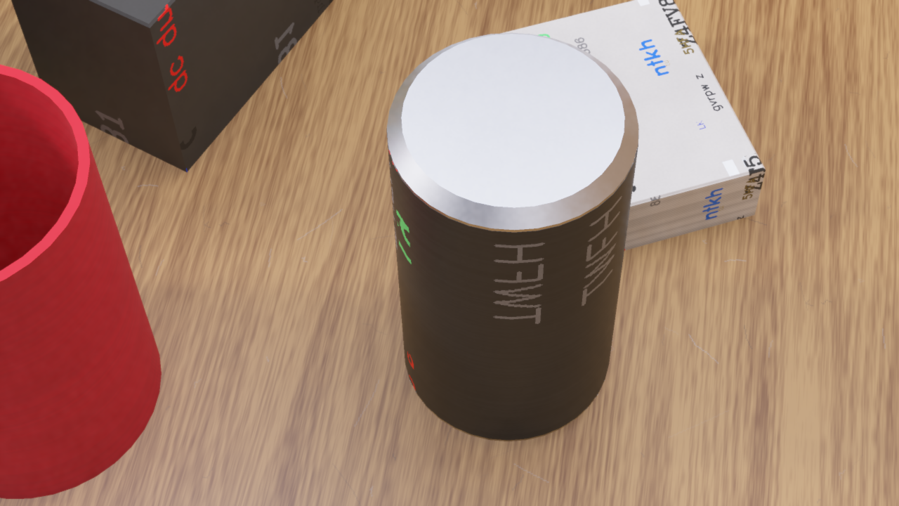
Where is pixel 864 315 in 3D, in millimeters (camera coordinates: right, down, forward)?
(136, 20, 512)

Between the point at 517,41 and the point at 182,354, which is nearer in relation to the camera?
the point at 517,41

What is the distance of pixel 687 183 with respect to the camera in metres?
0.51

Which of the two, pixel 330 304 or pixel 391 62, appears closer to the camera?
pixel 330 304

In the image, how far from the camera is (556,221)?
0.39 metres

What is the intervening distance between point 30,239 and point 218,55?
0.09 m

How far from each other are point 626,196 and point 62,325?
0.511 ft

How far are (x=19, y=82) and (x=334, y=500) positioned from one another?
0.512 ft

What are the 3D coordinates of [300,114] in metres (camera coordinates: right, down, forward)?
(-0.054, -0.050, 0.564)

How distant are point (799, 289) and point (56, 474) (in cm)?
24.6

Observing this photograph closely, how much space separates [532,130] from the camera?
402 millimetres

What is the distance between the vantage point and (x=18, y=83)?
43.1cm

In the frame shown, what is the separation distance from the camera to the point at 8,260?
0.51 meters

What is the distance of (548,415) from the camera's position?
474 millimetres

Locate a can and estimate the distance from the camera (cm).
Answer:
(510,229), 39.0 cm

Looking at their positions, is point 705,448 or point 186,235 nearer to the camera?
point 705,448

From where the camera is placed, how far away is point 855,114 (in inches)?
22.03

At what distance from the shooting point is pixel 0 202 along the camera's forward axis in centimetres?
48.2
